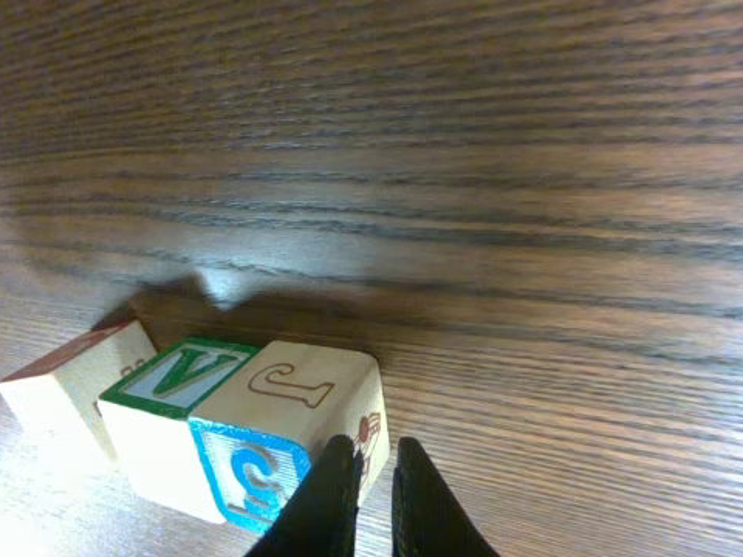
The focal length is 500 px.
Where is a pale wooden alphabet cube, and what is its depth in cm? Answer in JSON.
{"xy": [302, 396], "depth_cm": 10.4}
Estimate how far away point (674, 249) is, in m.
0.078
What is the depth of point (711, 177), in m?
0.072
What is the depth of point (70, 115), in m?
0.125
